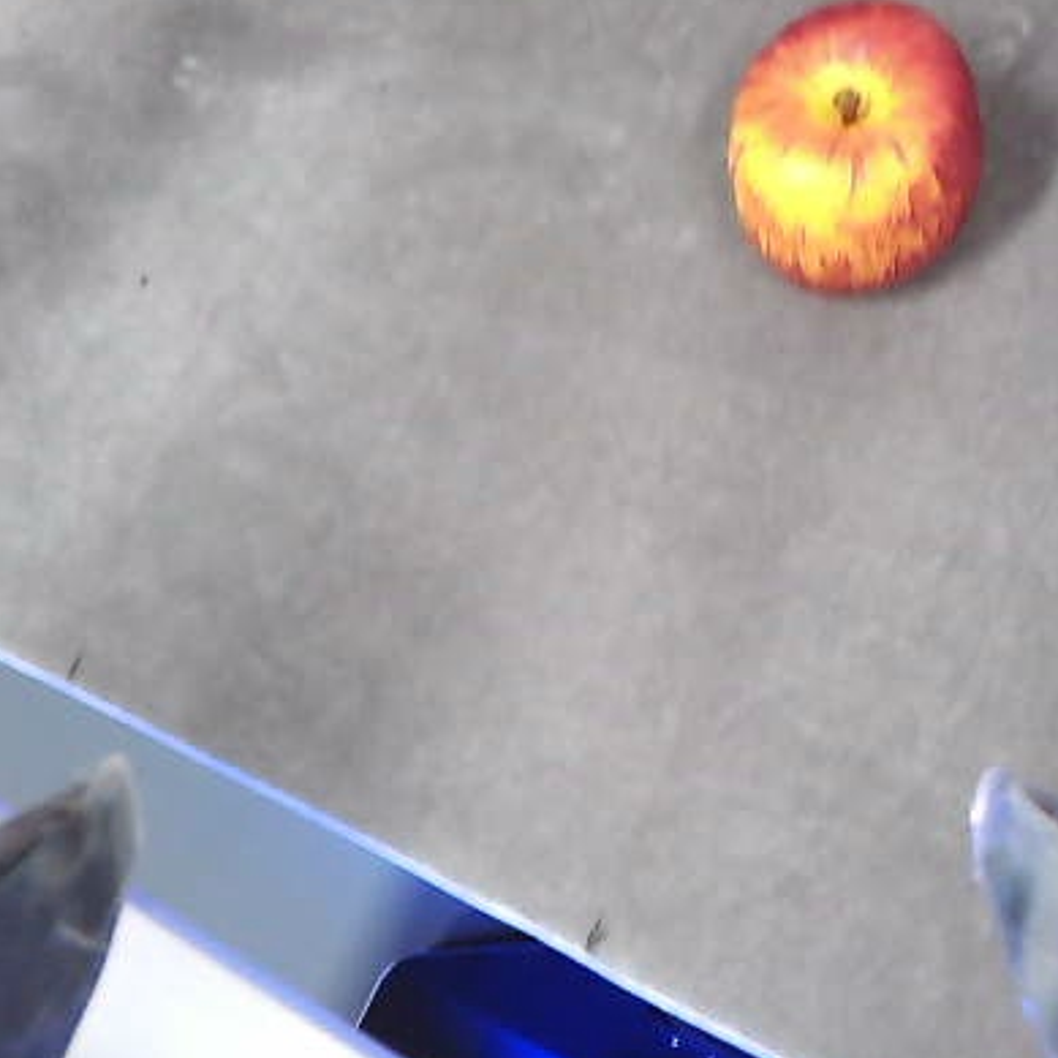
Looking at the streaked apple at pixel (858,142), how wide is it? ~6.7 centimetres
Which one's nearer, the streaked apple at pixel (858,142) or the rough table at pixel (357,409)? the streaked apple
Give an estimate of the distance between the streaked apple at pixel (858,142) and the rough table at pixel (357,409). ~19.3 centimetres
